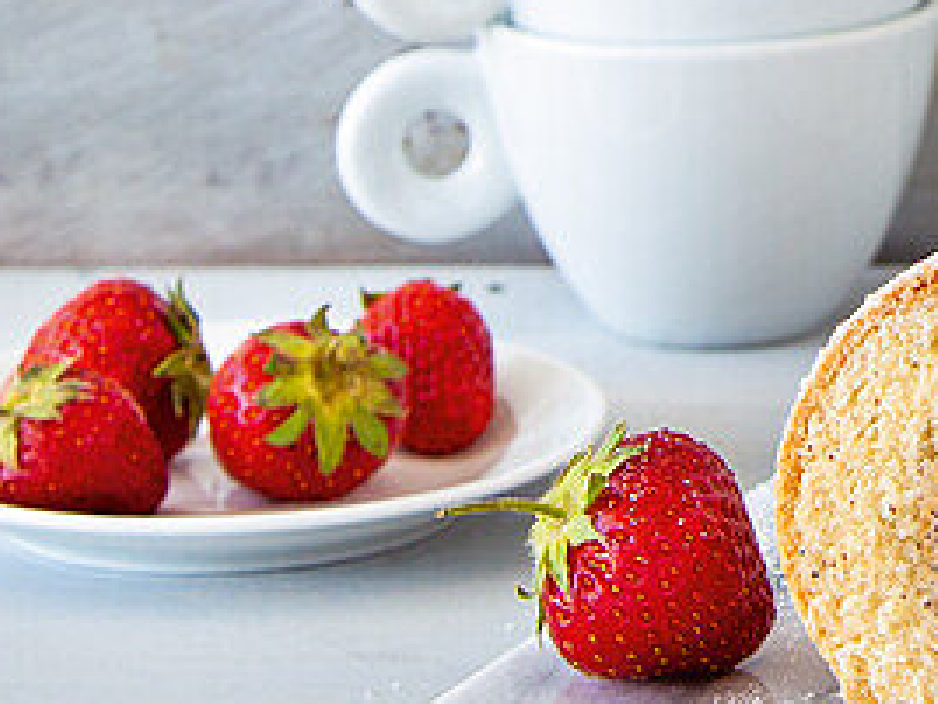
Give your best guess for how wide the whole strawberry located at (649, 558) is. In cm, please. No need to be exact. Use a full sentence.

The whole strawberry located at (649, 558) is approximately 4 centimetres in width.

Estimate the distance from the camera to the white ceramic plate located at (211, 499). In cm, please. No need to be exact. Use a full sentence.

The range from the camera to the white ceramic plate located at (211, 499) is 87 centimetres.

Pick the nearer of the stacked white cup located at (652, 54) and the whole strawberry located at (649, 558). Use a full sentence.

Between the stacked white cup located at (652, 54) and the whole strawberry located at (649, 558), the one that comes first in depth is the whole strawberry.

